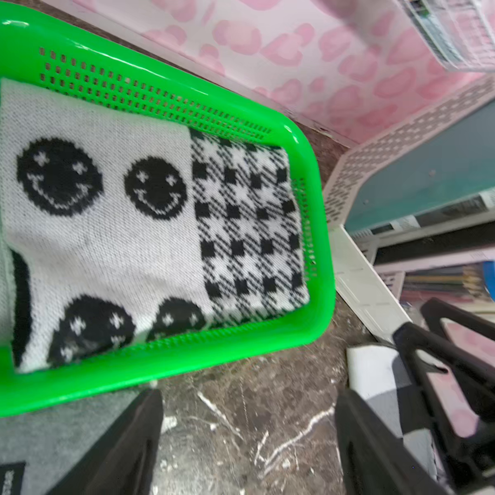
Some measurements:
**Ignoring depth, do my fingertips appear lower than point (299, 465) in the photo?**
No

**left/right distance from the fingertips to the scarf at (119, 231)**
Left by 12.1 centimeters

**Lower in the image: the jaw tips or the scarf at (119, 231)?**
The jaw tips

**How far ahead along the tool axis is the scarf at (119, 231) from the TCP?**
17.3 centimeters

